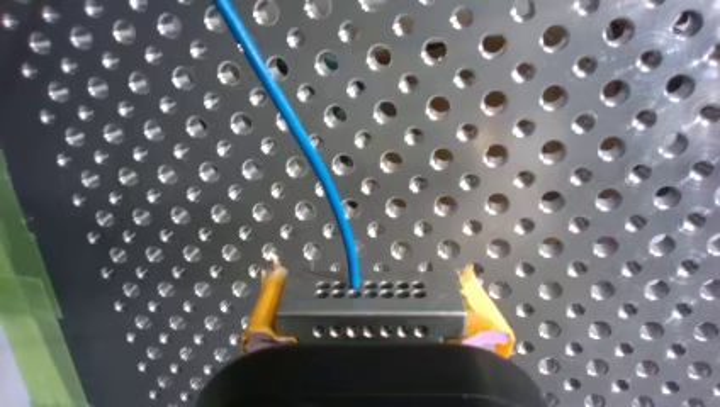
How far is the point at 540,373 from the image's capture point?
23.3 centimetres

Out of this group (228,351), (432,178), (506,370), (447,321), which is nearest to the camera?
(506,370)

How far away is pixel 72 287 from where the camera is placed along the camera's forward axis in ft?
0.88

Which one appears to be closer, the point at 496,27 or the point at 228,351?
the point at 496,27

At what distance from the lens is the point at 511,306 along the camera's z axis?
0.22m

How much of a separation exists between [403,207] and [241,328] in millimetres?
106

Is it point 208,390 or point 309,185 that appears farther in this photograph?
point 309,185

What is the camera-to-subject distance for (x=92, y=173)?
23.5 centimetres

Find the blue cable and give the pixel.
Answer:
(315, 160)

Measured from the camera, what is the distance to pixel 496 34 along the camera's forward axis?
0.18 metres

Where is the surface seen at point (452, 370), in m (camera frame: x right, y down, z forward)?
(0.014, 0.023, 0.078)

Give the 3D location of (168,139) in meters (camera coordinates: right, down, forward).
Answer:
(-0.082, -0.033, 0.219)

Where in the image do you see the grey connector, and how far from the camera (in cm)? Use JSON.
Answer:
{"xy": [371, 306], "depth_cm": 11.4}

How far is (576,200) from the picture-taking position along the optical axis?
7.72 inches

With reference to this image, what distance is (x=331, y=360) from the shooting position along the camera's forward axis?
81 millimetres

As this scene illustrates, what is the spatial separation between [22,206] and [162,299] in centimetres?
8.0

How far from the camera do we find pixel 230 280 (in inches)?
9.66

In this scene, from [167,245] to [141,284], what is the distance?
30 mm

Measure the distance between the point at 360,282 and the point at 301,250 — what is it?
0.11 m
